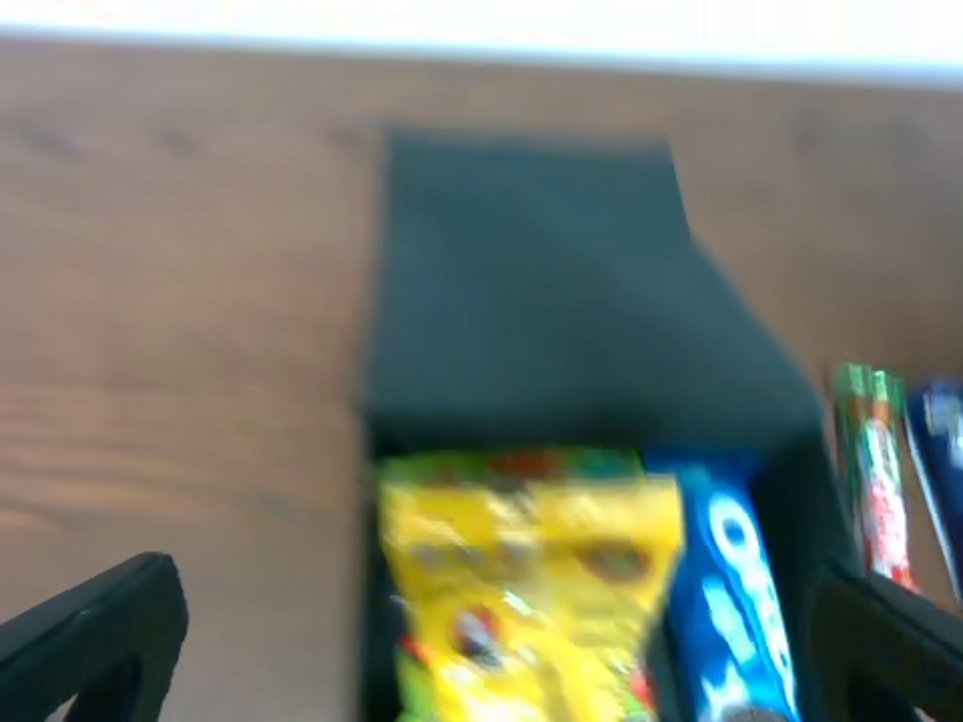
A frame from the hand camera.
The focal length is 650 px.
Input: How far is the Milo bar near <959, 490> from the end effector fingertips?
[1] 35 cm
[2] 55 cm
[3] 22 cm
Output: 1
